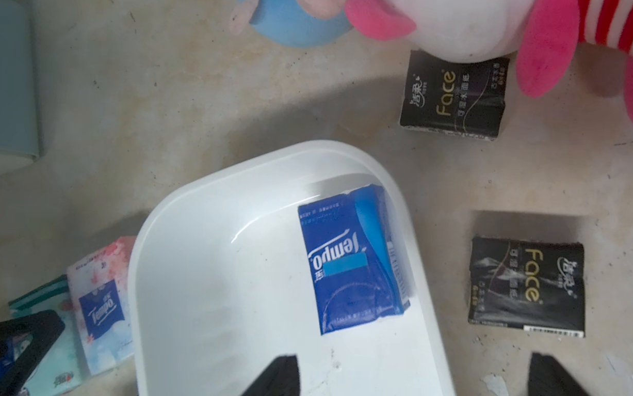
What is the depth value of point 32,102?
353 millimeters
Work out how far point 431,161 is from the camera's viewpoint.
219 millimeters
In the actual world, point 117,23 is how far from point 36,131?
108 millimeters
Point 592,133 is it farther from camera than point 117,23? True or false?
false
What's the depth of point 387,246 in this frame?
198 millimeters
